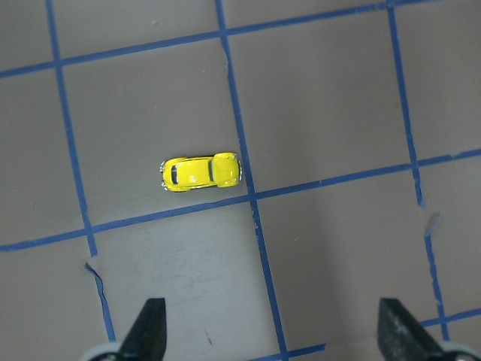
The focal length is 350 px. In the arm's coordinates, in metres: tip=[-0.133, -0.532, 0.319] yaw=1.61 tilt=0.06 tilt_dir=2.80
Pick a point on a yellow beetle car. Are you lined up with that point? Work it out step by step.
Yellow beetle car: pixel (184, 174)
Where the gripper would land: (246, 212)
Offset right in the picture ≈ -0.080 m
Offset up in the picture ≈ 0.053 m
Picture right, in the arm's axes = (cos(yaw), sin(yaw)) = (cos(1.61), sin(1.61)) = (-0.039, 0.999)
Picture up, in the arm's axes = (-sin(yaw), cos(yaw)) = (-0.999, -0.039)
Move = offset right * picture right + offset up * picture up = -0.080 * (-0.039, 0.999) + 0.053 * (-0.999, -0.039) = (-0.050, -0.082) m
Goal = tip + move = (-0.133, -0.532) + (-0.050, -0.082) = (-0.183, -0.614) m
Distance to move = sqrt((-0.050)^2 + (-0.082)^2) = 0.096 m
Lined up (within 0.02 m)? 0.096 >= 0.02, so no
